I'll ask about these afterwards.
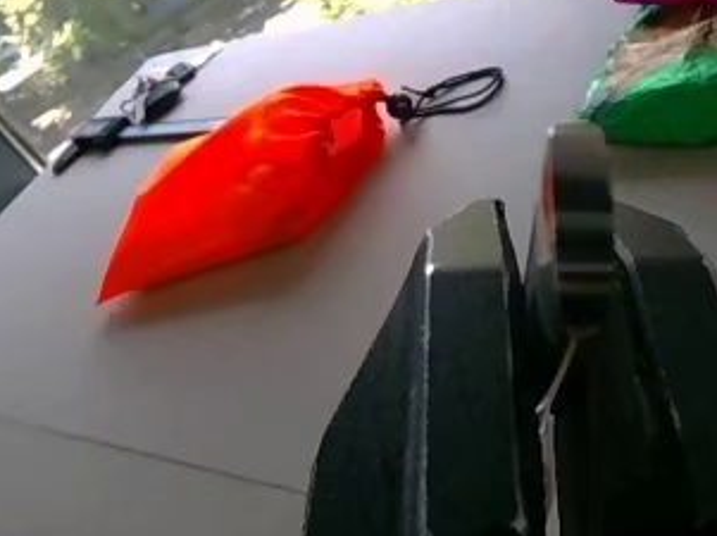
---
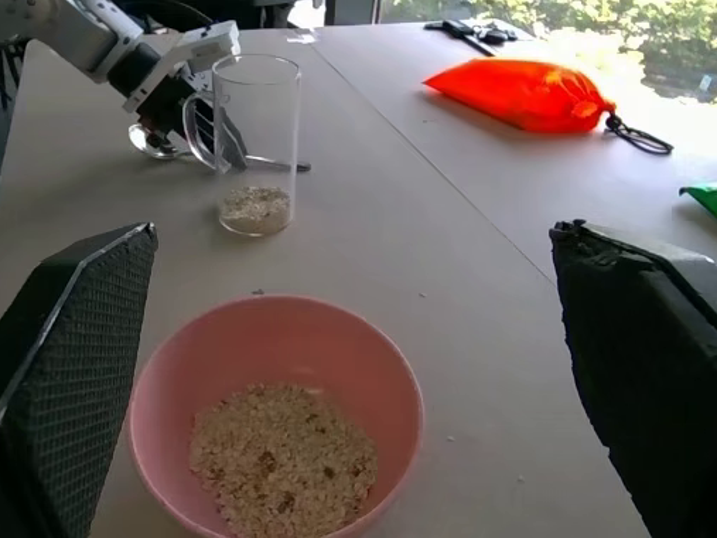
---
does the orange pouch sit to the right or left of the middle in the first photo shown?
left
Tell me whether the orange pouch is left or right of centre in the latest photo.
right
